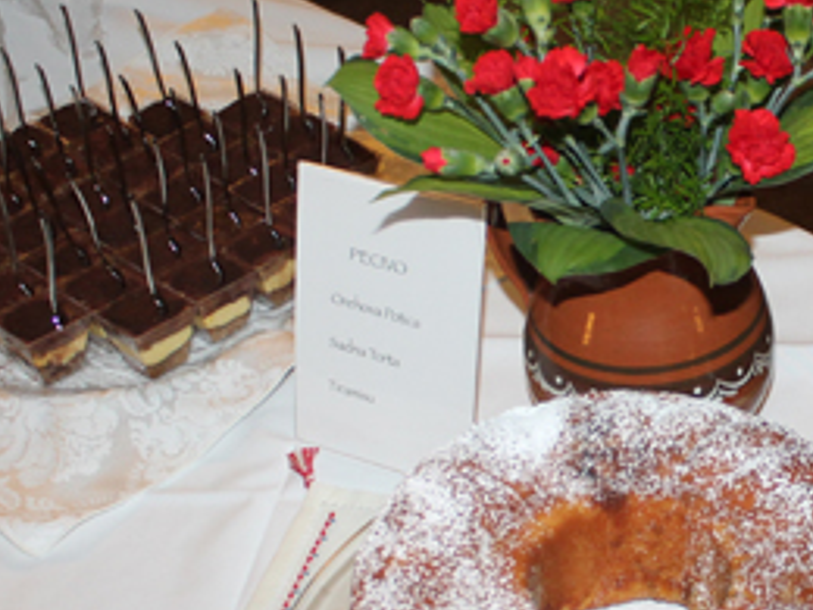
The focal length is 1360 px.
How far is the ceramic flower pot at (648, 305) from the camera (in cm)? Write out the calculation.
Edge pixels: (505, 276), (764, 291)
True span ≈ 18.9 cm
Apparent span = √((764 - 505)² + (291 - 276)²) = 259 px
Depth = focal length × true span / apparent span = 1360 × 18.9 / 259 = 99.2 cm
